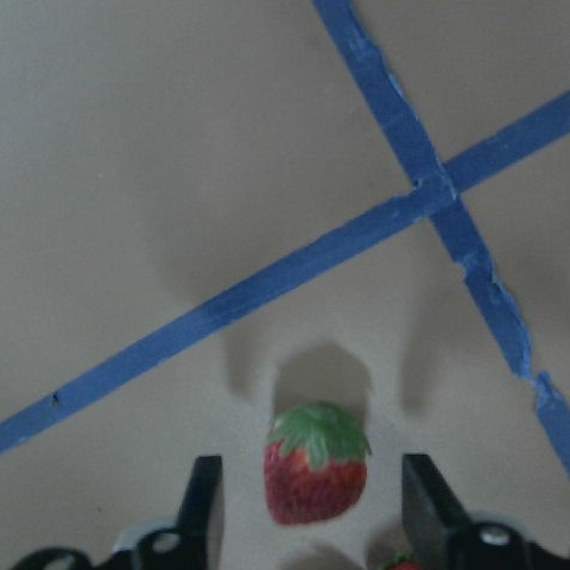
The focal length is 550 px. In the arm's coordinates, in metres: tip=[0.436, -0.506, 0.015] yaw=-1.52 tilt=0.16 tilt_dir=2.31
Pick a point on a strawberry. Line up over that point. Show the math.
Strawberry: at (317, 444)
Spot straight below the gripper: (312, 485)
Gap right in the picture ≈ 0.002 m
Gap up in the picture ≈ 0.013 m
Picture right, in the arm's axes = (cos(yaw), sin(yaw)) = (cos(-1.52), sin(-1.52)) = (0.051, -0.999)
Picture up, in the arm's axes = (-sin(yaw), cos(yaw)) = (0.999, 0.051)
Move = gap right × picture right + gap up × picture up = 0.002 × (0.051, -0.999) + 0.013 × (0.999, 0.051) = (0.013, -0.001) m
New position = tip + move = (0.436, -0.506) + (0.013, -0.001) = (0.449, -0.507) m
Length of the move = √(0.013² + (-0.001)²) = 0.013 m
Lined up before the move (within 0.02 m)? 0.013 < 0.02, so yes
